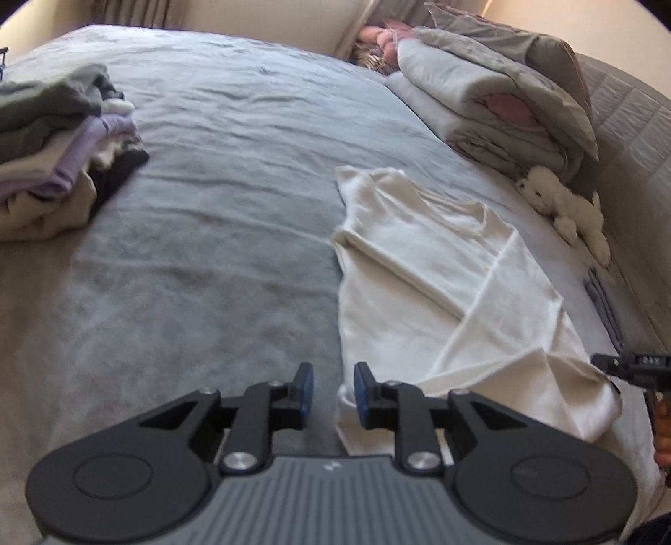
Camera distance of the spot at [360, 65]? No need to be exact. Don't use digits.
sixty-four inches
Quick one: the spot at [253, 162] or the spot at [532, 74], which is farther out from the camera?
the spot at [532, 74]
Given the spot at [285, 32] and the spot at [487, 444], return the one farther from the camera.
the spot at [285, 32]
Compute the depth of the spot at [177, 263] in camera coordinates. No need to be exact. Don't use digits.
eight inches
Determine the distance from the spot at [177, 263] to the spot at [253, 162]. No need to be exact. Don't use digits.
seven inches
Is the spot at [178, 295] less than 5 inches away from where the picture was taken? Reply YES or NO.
NO
